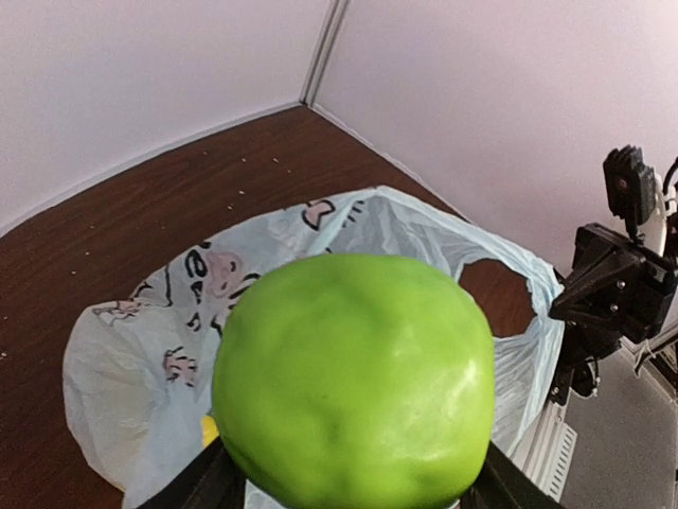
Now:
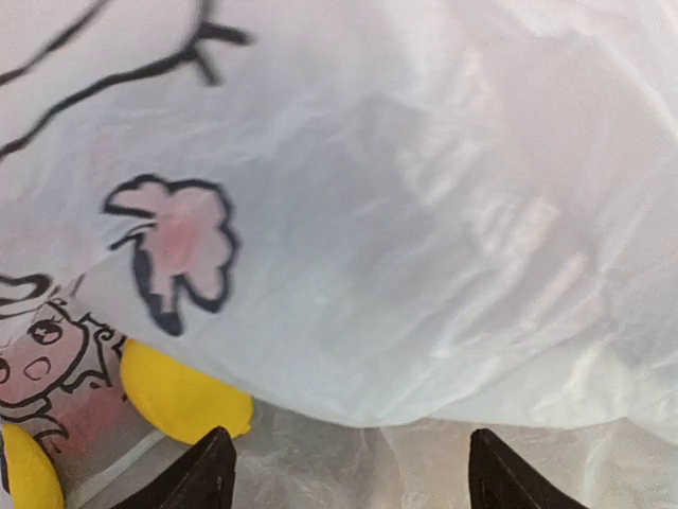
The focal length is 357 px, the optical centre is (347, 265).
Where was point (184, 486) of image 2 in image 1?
on the gripper
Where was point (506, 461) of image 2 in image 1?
on the gripper
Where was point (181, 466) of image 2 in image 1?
on the gripper
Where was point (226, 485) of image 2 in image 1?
on the gripper
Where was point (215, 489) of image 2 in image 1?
on the gripper
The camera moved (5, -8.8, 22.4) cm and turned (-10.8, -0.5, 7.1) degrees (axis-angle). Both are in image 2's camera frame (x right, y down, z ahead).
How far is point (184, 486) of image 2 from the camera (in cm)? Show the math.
Same point in image 1: it moves with the camera, so can't triangulate
Depth by eye ≈ 6.2 cm
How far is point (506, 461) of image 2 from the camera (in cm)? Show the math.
Same point in image 1: it moves with the camera, so can't triangulate
Depth by eye ≈ 7.2 cm
